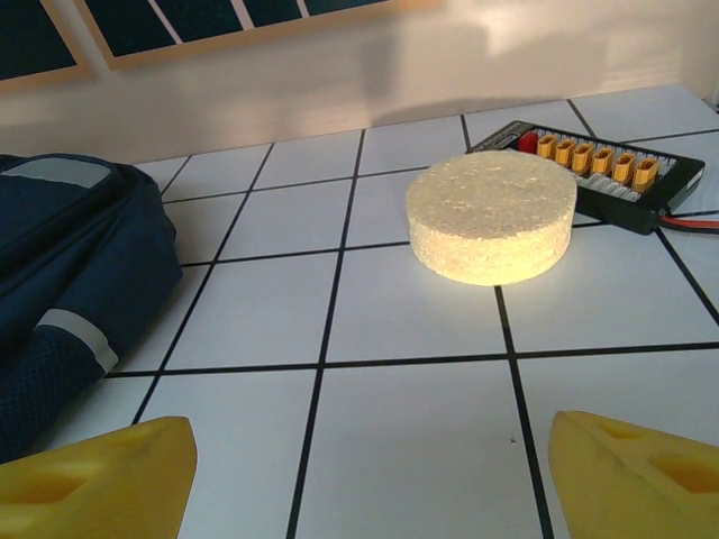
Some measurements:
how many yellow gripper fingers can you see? two
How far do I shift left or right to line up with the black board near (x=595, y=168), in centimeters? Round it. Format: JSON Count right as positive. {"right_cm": 16}
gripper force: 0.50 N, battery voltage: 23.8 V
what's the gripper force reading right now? the gripper force is reading 0.50 N.
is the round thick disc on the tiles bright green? no, it's pale yellow
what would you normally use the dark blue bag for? carrying things around
